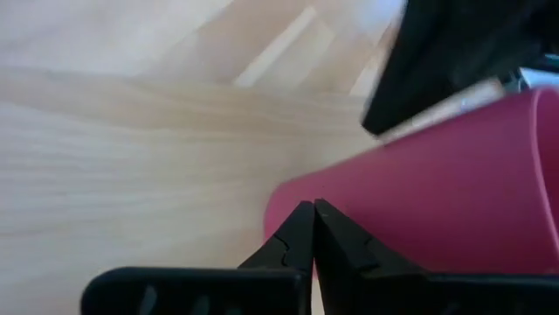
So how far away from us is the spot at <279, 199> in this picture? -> Around 0.156 m.
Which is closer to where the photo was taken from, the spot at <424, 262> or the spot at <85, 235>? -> Looks like the spot at <424, 262>.
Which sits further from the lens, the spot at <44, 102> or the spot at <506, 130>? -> The spot at <44, 102> is more distant.
